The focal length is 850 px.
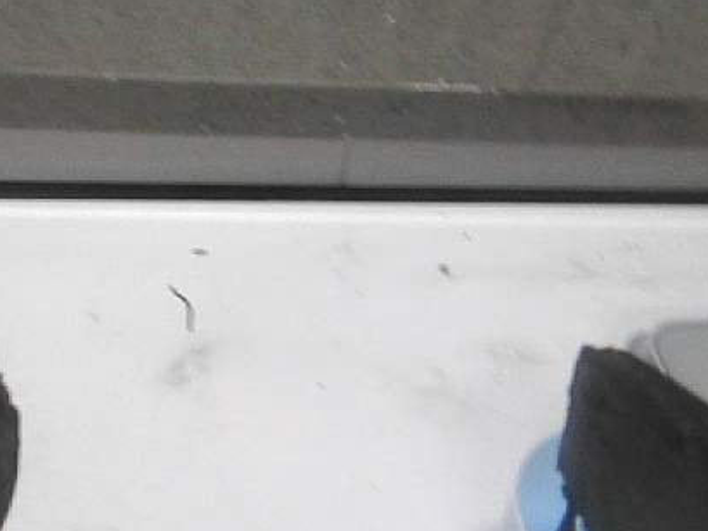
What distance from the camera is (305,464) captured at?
414 millimetres

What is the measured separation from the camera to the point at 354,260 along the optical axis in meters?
0.52

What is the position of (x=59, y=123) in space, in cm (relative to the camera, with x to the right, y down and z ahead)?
(-17.1, -8.2, 48.2)

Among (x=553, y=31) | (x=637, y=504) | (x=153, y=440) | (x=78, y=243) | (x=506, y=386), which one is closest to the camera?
(x=637, y=504)

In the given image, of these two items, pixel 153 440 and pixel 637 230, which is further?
pixel 637 230

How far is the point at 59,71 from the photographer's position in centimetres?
45.9

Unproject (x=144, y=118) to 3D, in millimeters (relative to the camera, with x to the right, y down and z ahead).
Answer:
(-122, -86, 486)

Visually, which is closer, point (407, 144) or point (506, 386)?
point (506, 386)

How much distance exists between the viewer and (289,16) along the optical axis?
0.51m

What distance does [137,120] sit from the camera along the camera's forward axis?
486mm

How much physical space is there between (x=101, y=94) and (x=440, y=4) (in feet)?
0.70

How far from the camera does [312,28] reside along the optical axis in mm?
517

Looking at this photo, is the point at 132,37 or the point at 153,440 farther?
the point at 132,37

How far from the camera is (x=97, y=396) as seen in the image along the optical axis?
1.392ft

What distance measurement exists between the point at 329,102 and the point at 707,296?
25.4cm

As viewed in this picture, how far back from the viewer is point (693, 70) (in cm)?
53.7

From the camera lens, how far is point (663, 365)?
1.425ft

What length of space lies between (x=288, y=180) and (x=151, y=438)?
19.8cm

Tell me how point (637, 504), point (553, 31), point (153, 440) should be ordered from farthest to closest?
point (553, 31) → point (153, 440) → point (637, 504)

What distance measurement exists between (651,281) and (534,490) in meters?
0.24

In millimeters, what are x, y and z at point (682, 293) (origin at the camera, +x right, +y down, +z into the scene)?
(197, 16, 528)

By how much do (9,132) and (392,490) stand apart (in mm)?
295

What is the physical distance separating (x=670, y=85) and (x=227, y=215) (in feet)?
0.92
